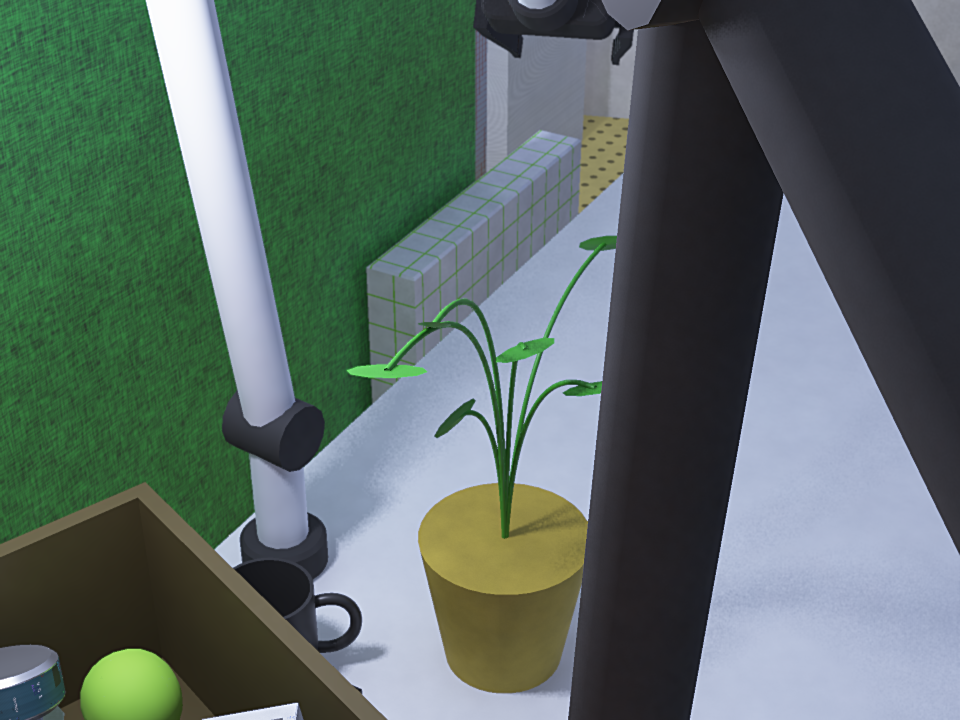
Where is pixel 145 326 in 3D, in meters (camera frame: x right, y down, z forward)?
(-0.394, -0.039, 1.774)

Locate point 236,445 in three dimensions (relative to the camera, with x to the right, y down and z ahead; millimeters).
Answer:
(-204, 72, 1264)

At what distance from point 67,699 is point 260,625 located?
248mm

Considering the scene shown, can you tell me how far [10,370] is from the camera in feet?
5.21

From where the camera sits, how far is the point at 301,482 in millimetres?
1289

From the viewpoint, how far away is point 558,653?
121.7cm

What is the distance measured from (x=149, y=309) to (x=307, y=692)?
0.85m

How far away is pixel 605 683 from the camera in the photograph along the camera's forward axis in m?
0.76

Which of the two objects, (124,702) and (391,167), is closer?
(124,702)

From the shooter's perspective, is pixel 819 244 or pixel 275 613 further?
pixel 275 613

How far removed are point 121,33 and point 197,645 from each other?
2.412 feet

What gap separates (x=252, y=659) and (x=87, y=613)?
17.0 cm

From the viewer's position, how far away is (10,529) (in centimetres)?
165.8

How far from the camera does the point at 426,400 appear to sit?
1564mm

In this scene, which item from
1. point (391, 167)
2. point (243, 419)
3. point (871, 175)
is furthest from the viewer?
point (391, 167)

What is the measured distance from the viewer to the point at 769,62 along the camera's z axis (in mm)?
492

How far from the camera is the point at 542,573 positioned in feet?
3.77

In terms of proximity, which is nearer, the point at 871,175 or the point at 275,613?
the point at 871,175

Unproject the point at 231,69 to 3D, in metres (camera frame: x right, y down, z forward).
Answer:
(-0.295, -0.344, 1.787)

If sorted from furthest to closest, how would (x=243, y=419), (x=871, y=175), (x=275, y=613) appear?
(x=243, y=419), (x=275, y=613), (x=871, y=175)

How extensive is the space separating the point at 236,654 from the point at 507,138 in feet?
7.76

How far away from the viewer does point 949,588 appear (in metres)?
1.32

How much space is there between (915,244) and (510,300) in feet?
4.22
